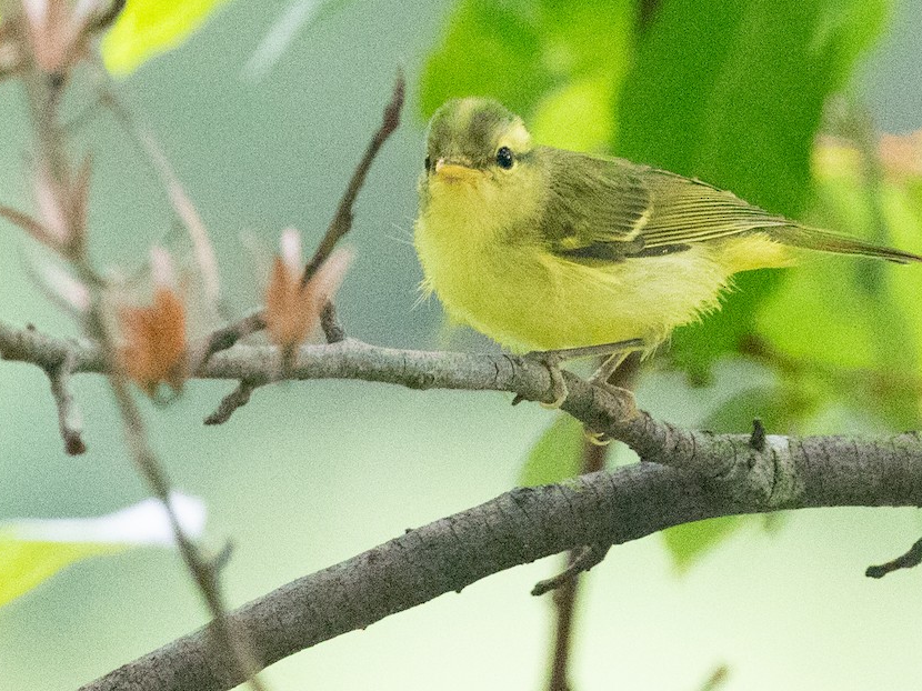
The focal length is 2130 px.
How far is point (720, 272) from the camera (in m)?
0.430
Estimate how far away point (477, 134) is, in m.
0.405
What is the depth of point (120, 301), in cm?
23.9
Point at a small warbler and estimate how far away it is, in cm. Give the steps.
Location: (582, 238)
Opposite edges: (418, 214), (918, 258)
Span in pixels = √((918 − 418)² + (258 − 214)²) = 502 px
Real span ≈ 9.7 cm
Depth = focal length × real span ÷ span in pixels = 2130 × 9.7 ÷ 502 = 41.2 cm
